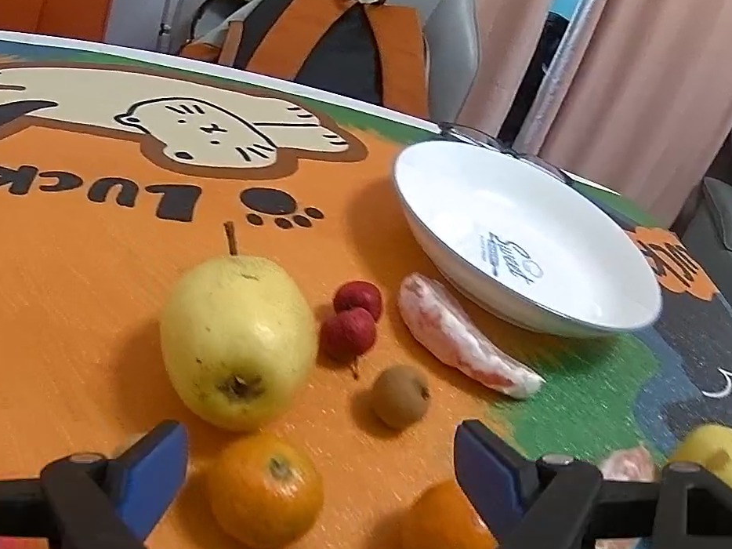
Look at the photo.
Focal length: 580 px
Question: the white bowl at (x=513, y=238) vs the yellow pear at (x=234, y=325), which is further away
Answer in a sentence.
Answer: In this photo, of the white bowl at (x=513, y=238) and the yellow pear at (x=234, y=325), the more distant one is the white bowl.

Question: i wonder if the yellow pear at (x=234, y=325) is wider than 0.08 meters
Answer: No.

